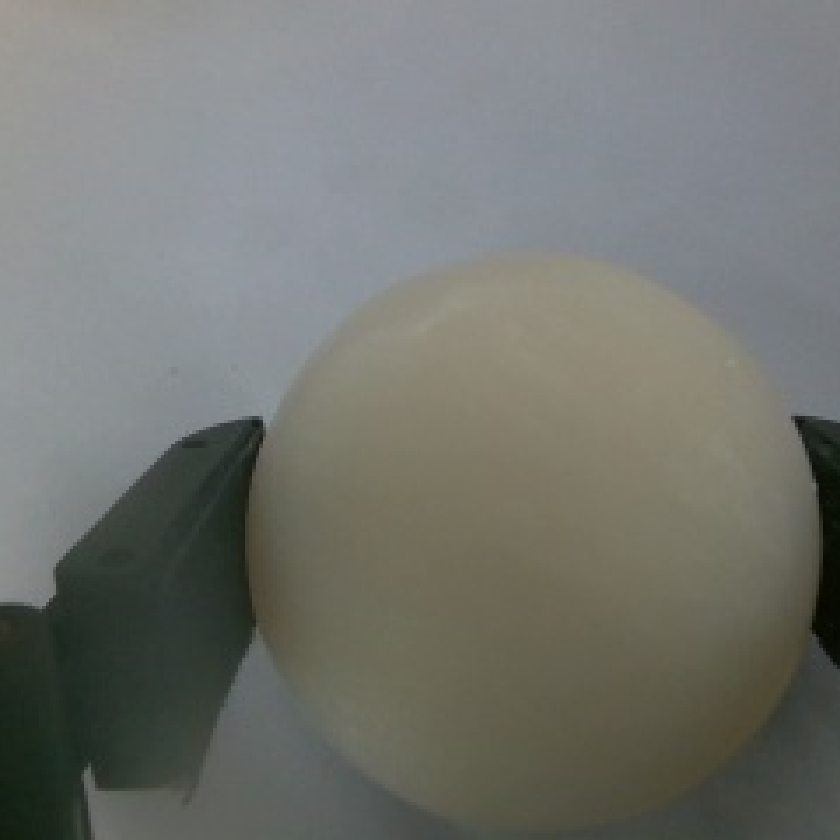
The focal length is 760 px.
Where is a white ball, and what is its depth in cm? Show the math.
Location: (533, 516)
Edge pixels: (250, 542), (817, 542)
Span in pixels = 817 − 250 = 567 px
Physical span ≈ 5.7 cm
Depth = focal length × physical span / span in pixels = 760 × 5.7 / 567 = 7.6 cm
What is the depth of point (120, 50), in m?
0.136
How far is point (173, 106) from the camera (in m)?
0.133
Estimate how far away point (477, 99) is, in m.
0.126
